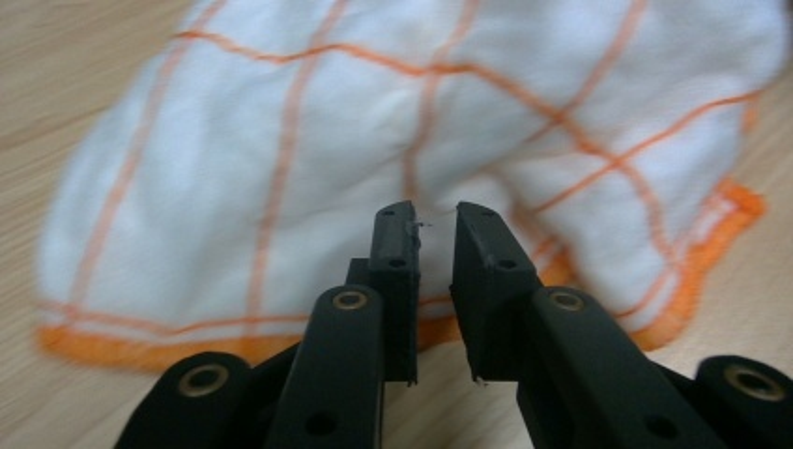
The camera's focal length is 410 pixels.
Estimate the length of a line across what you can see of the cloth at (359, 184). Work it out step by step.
Real size ≈ 22.0 cm
Edge pixels: (62, 184), (735, 184)
Size in the image = 735 − 62 = 673 px
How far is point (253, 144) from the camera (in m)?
0.125
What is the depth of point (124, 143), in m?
0.123
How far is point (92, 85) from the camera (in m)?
0.153
